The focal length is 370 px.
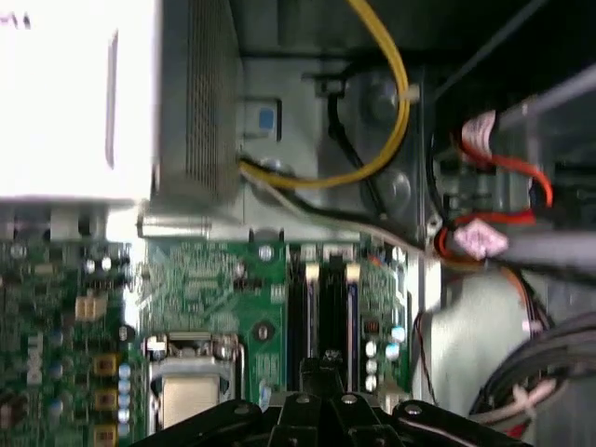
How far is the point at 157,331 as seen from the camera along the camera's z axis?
19.9 cm

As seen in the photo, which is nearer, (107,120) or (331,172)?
(107,120)

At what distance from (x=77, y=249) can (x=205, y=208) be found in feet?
0.442

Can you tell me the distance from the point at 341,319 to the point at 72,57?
0.166m

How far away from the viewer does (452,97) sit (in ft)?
0.623

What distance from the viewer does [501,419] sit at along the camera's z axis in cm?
15.3

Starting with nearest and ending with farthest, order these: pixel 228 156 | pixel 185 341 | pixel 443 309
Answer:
1. pixel 228 156
2. pixel 185 341
3. pixel 443 309

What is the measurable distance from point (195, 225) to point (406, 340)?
13.3 centimetres

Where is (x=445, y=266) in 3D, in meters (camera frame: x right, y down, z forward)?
(0.089, 0.023, 0.220)

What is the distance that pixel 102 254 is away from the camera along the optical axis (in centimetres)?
19.9

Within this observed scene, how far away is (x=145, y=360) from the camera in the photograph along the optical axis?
0.195m

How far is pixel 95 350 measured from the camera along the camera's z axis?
0.196m

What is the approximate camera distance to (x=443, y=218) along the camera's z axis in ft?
0.494

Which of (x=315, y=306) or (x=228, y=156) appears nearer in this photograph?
(x=228, y=156)

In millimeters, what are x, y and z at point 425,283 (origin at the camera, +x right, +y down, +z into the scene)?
(74, 32, 213)

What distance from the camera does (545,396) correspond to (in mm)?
150

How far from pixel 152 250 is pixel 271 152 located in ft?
0.284

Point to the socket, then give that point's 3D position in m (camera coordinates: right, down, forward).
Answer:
[191, 382], at (-0.056, 0.081, 0.194)
